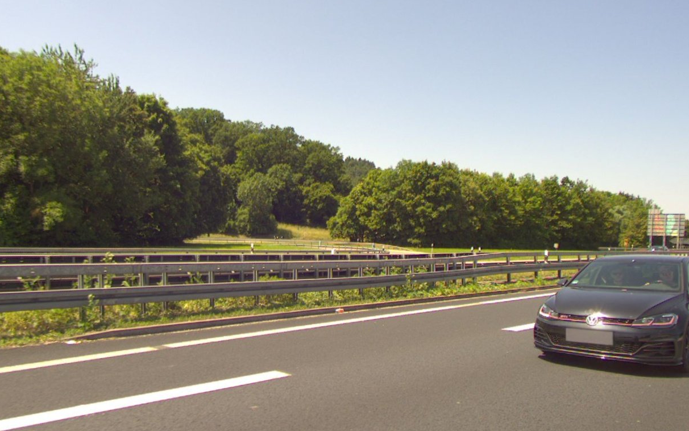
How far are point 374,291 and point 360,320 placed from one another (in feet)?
16.1

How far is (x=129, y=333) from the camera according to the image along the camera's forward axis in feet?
30.8

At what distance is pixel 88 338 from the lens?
28.8 feet

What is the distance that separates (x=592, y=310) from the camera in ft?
25.5

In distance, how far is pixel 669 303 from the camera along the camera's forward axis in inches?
302

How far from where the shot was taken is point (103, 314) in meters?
9.94

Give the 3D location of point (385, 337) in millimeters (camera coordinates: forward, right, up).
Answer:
(9534, 660, -1969)

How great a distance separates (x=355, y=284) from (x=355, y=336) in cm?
547

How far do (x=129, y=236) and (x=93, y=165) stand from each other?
12.4 meters

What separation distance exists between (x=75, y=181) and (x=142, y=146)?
7564 millimetres

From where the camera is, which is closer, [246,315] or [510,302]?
[246,315]

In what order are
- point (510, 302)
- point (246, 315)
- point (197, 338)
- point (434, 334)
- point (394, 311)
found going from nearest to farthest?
point (197, 338)
point (434, 334)
point (246, 315)
point (394, 311)
point (510, 302)

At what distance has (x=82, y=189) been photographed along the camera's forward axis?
3904 centimetres

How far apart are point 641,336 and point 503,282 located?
15.9 meters

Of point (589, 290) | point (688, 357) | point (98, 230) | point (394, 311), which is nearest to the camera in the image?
point (688, 357)

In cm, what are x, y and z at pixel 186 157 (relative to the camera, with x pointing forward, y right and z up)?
(5363, -1539, 546)

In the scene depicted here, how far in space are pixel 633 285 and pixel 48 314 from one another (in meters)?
9.89

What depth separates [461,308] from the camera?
48.4 feet

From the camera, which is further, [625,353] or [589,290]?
[589,290]

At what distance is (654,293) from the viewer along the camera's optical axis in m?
8.00

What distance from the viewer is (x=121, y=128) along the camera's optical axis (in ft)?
146

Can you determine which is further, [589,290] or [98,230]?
[98,230]

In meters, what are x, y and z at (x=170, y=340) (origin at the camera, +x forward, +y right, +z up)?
(8.80, -2.82, -1.95)
